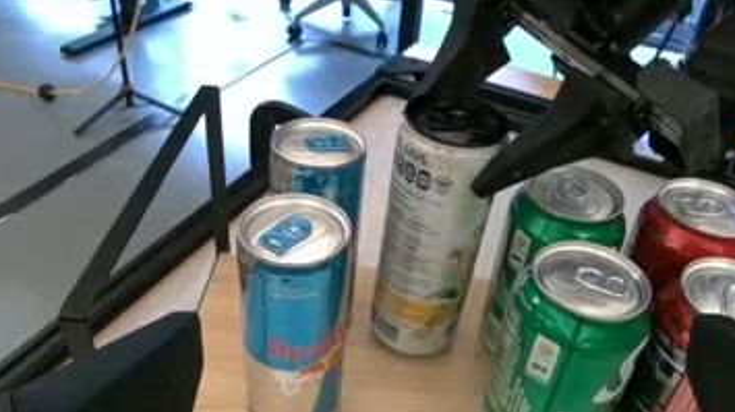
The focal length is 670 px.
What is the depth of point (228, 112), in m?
2.572
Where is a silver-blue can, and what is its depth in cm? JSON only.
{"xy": [297, 232], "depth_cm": 30.2}
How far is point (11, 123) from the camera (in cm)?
237.6
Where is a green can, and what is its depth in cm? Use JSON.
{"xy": [576, 311], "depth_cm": 29.1}
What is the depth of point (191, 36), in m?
3.100
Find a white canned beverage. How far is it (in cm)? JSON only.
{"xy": [452, 131], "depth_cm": 33.8}
